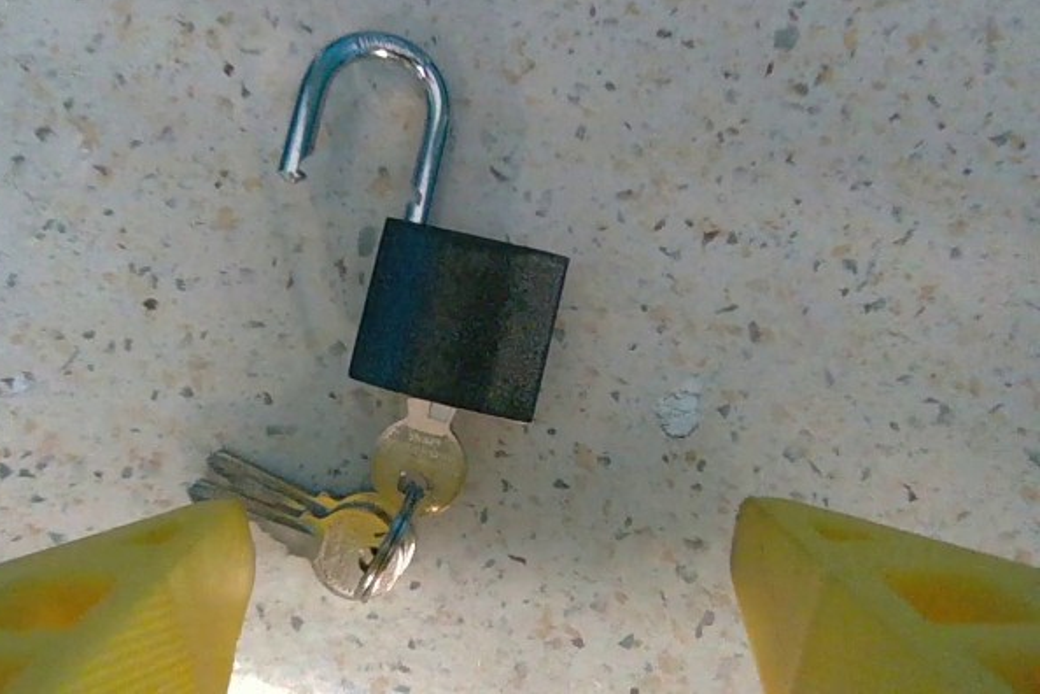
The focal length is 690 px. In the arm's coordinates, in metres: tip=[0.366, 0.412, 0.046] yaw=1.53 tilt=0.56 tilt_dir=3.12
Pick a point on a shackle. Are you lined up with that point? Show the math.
Shackle: pixel (368, 44)
Where the gripper would land: (493, 492)
Offset right in the picture ≈ -0.021 m
Offset up in the picture ≈ 0.079 m
Picture right, in the arm's axes = (cos(yaw), sin(yaw)) = (cos(1.53), sin(1.53)) = (0.041, 0.999)
Picture up, in the arm's axes = (-sin(yaw), cos(yaw)) = (-0.999, 0.041)
Move = offset right · picture right + offset up · picture up = -0.021 · (0.041, 0.999) + 0.079 · (-0.999, 0.041) = (-0.080, -0.018) m
Target = tip + move = (0.366, 0.412) + (-0.080, -0.018) = (0.286, 0.394) m
Length of the move = √((-0.080)² + (-0.018)²) = 0.082 m
Lined up (within 0.02 m)? 0.082 ≥ 0.02, so no
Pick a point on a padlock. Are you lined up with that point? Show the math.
Padlock: pixel (463, 307)
Where the gripper would land: (493, 492)
Offset right in the picture ≈ -0.004 m
Offset up in the picture ≈ 0.032 m
Picture right, in the arm's axes = (cos(yaw), sin(yaw)) = (cos(1.53), sin(1.53)) = (0.041, 0.999)
Picture up, in the arm's axes = (-sin(yaw), cos(yaw)) = (-0.999, 0.041)
Move = offset right · picture right + offset up · picture up = -0.004 · (0.041, 0.999) + 0.032 · (-0.999, 0.041) = (-0.032, -0.003) m
Target = tip + move = (0.366, 0.412) + (-0.032, -0.003) = (0.334, 0.409) m
Length of the move = √((-0.032)² + (-0.003)²) = 0.032 m
Lined up (within 0.02 m)? 0.032 ≥ 0.02, so no
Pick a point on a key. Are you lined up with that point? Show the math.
Key: pixel (349, 528)
Where the gripper would land: (493, 492)
Offset right in the picture ≈ -0.025 m
Offset up in the picture ≈ -0.006 m
Picture right, in the arm's axes = (cos(yaw), sin(yaw)) = (cos(1.53), sin(1.53)) = (0.041, 0.999)
Picture up, in the arm's axes = (-sin(yaw), cos(yaw)) = (-0.999, 0.041)
Move = offset right · picture right + offset up · picture up = -0.025 · (0.041, 0.999) + (-0.006) · (-0.999, 0.041) = (0.005, -0.025) m
Target = tip + move = (0.366, 0.412) + (0.005, -0.025) = (0.371, 0.387) m
Length of the move = √(0.005² + (-0.025)²) = 0.025 m
Lined up (within 0.02 m)? 0.025 ≥ 0.02, so no
